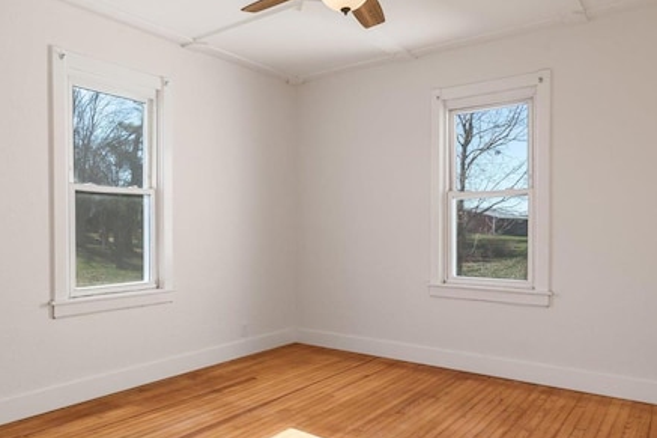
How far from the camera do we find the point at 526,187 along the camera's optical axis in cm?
425

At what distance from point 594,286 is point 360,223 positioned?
2.11 metres

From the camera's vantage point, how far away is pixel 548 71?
4.07m

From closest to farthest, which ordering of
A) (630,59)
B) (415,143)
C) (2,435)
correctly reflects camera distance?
(2,435)
(630,59)
(415,143)

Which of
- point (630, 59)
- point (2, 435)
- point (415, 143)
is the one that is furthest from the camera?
point (415, 143)

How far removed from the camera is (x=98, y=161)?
12.4 feet

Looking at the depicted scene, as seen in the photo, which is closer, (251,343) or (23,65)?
(23,65)

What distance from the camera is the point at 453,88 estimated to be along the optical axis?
4508 millimetres

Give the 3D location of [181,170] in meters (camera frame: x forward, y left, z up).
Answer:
(4.31, 1.26, 0.41)

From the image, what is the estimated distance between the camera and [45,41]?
338 centimetres

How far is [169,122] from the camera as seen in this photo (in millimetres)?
4186

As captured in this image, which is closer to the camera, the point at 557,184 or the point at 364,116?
the point at 557,184

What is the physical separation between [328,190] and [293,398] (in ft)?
7.58

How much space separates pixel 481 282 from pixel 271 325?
7.00ft

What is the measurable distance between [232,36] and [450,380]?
3307mm

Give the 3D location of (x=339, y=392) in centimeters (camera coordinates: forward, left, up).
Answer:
(379, -8, -131)

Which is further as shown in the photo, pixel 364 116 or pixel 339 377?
pixel 364 116

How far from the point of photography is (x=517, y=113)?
434 cm

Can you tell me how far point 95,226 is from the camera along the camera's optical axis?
373 centimetres

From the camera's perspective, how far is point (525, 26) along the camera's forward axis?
13.2ft

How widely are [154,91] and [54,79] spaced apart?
828mm

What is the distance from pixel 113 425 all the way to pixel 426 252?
2.88m

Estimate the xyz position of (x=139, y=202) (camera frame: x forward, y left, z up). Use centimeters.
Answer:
(407, 154, 13)
